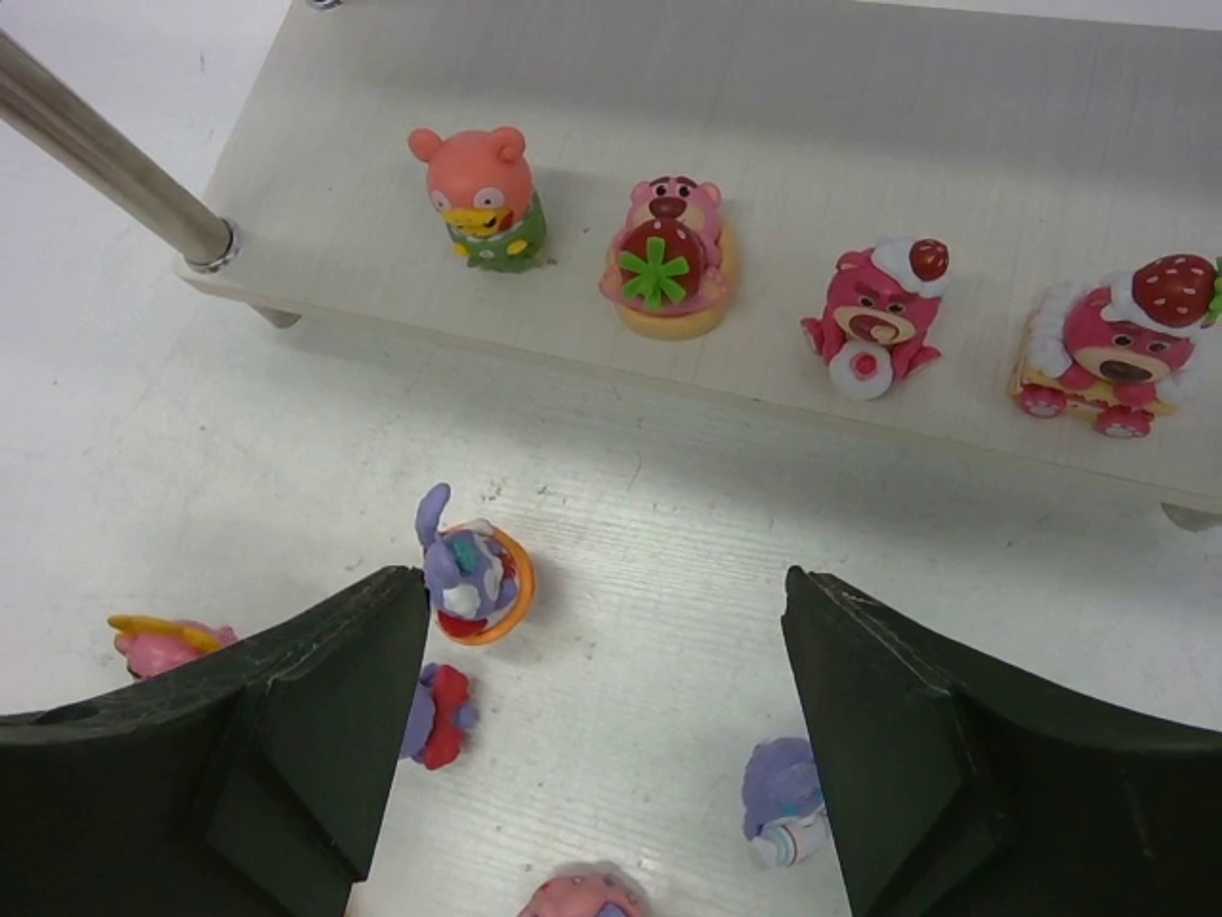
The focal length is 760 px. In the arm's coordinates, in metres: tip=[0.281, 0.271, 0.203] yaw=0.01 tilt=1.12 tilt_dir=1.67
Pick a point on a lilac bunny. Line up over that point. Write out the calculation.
Lilac bunny: pixel (787, 791)
Going straight down, the gripper lands at: (680, 604)
Offset right in the picture ≈ 0.042 m
Offset up in the picture ≈ -0.069 m
Picture right, in the arm's axes = (cos(yaw), sin(yaw)) = (cos(0.01), sin(0.01)) = (1.000, 0.010)
Picture up, in the arm's axes = (-sin(yaw), cos(yaw)) = (-0.010, 1.000)
Move = offset right · picture right + offset up · picture up = 0.042 · (1.000, 0.010) + (-0.069) · (-0.010, 1.000) = (0.043, -0.069) m
New position = tip + move = (0.281, 0.271) + (0.043, -0.069) = (0.324, 0.202) m
Distance to move = √(0.043² + (-0.069)²) = 0.081 m
Lined up before moving (within 0.02 m)? 0.081 ≥ 0.02, so no
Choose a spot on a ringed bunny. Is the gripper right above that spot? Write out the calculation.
Ringed bunny: pixel (468, 574)
Going straight down, the gripper lands at: (680, 604)
Offset right in the picture ≈ -0.075 m
Offset up in the picture ≈ 0.009 m
Picture right, in the arm's axes = (cos(yaw), sin(yaw)) = (cos(0.01), sin(0.01)) = (1.000, 0.010)
Picture up, in the arm's axes = (-sin(yaw), cos(yaw)) = (-0.010, 1.000)
Move = offset right · picture right + offset up · picture up = -0.075 · (1.000, 0.010) + 0.009 · (-0.010, 1.000) = (-0.075, 0.008) m
New position = tip + move = (0.281, 0.271) + (-0.075, 0.008) = (0.206, 0.279) m
Distance to move = √((-0.075)² + 0.008²) = 0.075 m
Lined up (within 0.02 m)? 0.075 ≥ 0.02, so no
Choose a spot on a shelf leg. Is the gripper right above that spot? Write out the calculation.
Shelf leg: pixel (107, 155)
Going straight down, the gripper lands at: (680, 604)
Offset right in the picture ≈ -0.214 m
Offset up in the picture ≈ 0.171 m
Picture right, in the arm's axes = (cos(yaw), sin(yaw)) = (cos(0.01), sin(0.01)) = (1.000, 0.010)
Picture up, in the arm's axes = (-sin(yaw), cos(yaw)) = (-0.010, 1.000)
Move = offset right · picture right + offset up · picture up = -0.214 · (1.000, 0.010) + 0.171 · (-0.010, 1.000) = (-0.216, 0.169) m
New position = tip + move = (0.281, 0.271) + (-0.216, 0.169) = (0.065, 0.440) m
Distance to move = √((-0.216)² + 0.169²) = 0.274 m
Lined up (within 0.02 m)? 0.274 ≥ 0.02, so no
